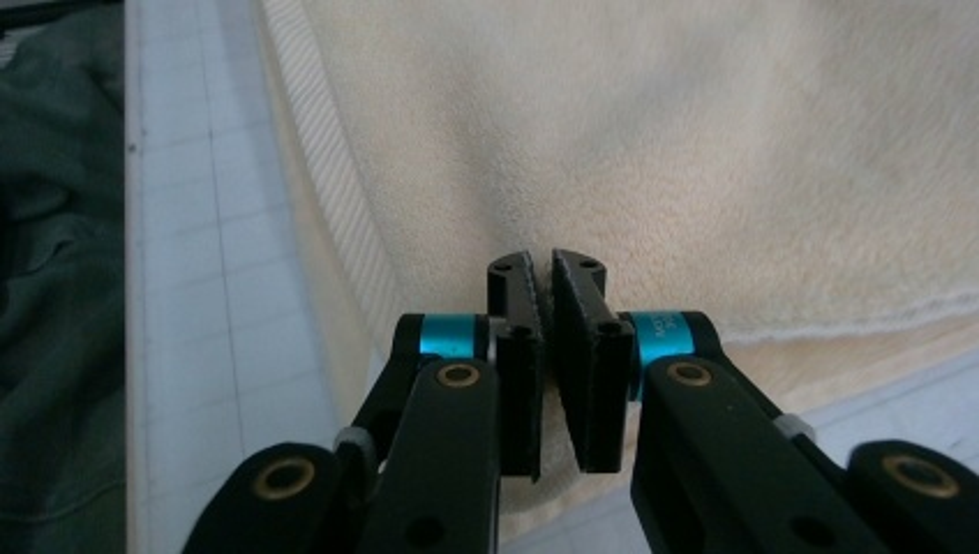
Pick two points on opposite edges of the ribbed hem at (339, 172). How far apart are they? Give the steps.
Real size ~ 1.4 cm
Edges: (313, 181), (354, 167)
Size in pixels = sqrt((354 - 313)**2 + (181 - 167)**2) = 43 px
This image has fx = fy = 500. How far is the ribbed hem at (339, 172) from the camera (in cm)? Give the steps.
Depth = focal length * real size / size in pixels = 500 * 1.4 / 43 = 16.3 cm
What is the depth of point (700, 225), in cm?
15.4
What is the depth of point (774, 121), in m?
0.177
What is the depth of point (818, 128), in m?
0.177
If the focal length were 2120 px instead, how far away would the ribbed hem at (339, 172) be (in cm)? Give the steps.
Depth = focal length * real size / size in pixels = 2120 * 1.4 / 43 = 69.0 cm
